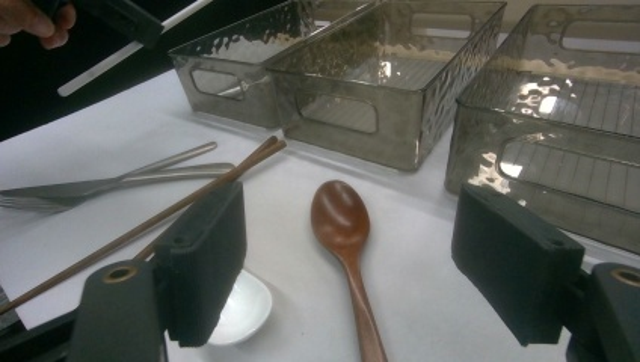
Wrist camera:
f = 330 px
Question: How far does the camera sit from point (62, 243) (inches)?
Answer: About 10.6 in from the camera.

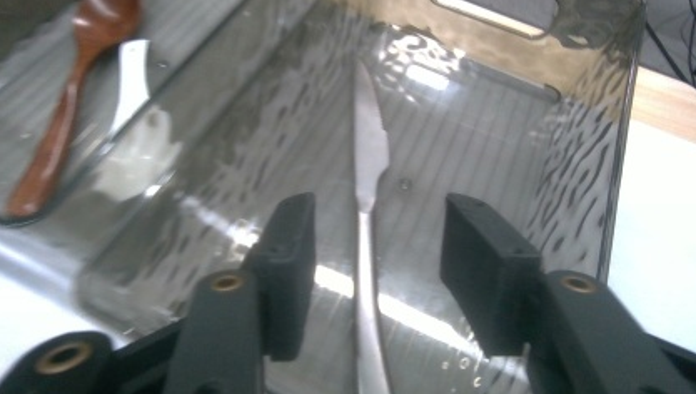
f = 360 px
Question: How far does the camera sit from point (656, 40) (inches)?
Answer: About 50.7 in from the camera.

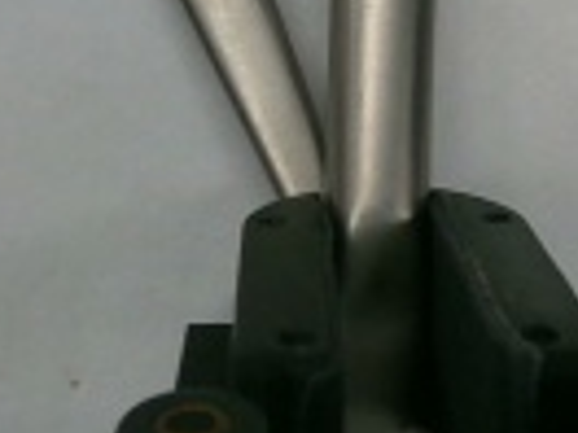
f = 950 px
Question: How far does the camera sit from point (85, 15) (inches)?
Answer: About 4.5 in from the camera.

